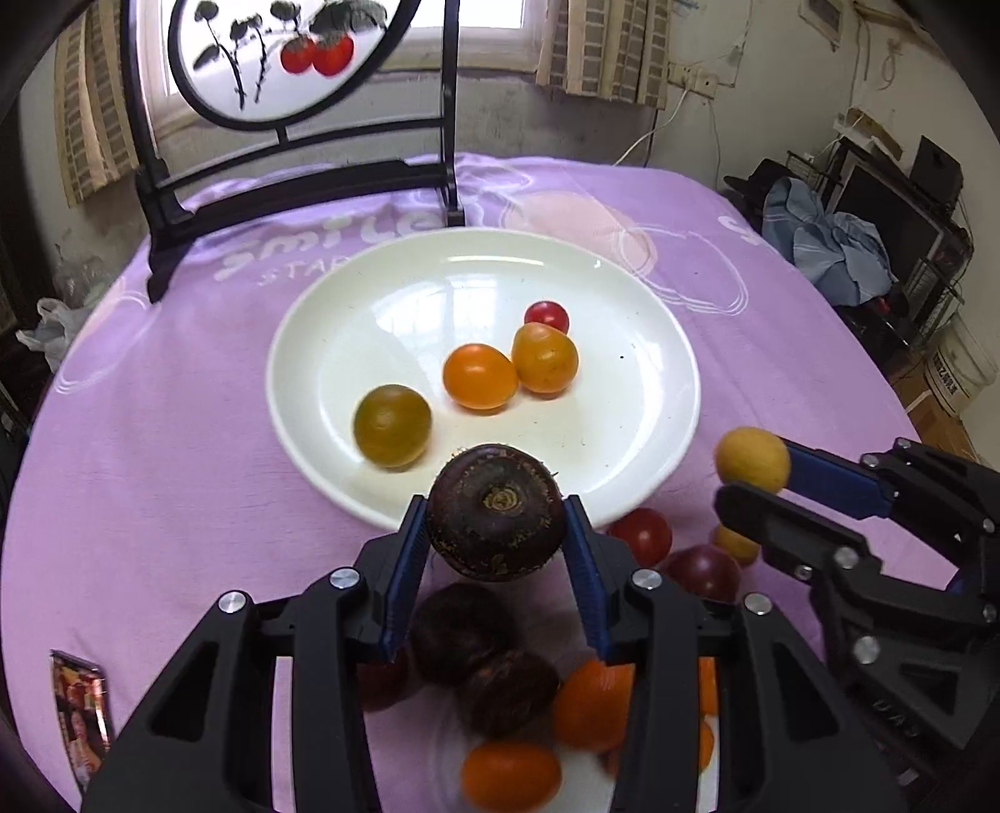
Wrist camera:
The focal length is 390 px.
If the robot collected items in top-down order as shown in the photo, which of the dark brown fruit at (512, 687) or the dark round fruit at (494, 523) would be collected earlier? The dark round fruit
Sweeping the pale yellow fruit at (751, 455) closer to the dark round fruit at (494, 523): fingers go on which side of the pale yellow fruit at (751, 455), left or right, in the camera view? Right
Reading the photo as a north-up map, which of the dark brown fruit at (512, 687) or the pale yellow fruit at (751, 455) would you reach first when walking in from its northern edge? The pale yellow fruit
